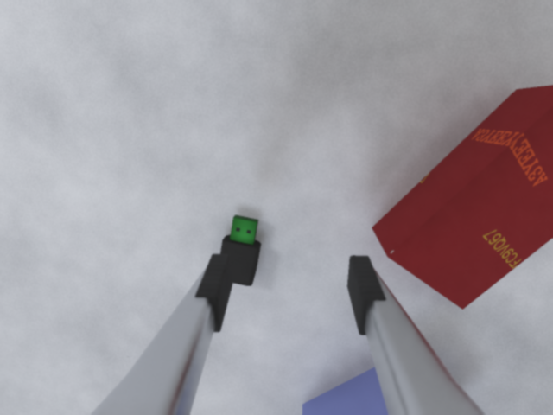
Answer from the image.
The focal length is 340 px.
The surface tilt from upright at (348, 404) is 0°.
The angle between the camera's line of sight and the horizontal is 74°.
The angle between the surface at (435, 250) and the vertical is 61°.
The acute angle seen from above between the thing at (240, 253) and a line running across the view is 79°.
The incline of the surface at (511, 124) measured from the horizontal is 90°.
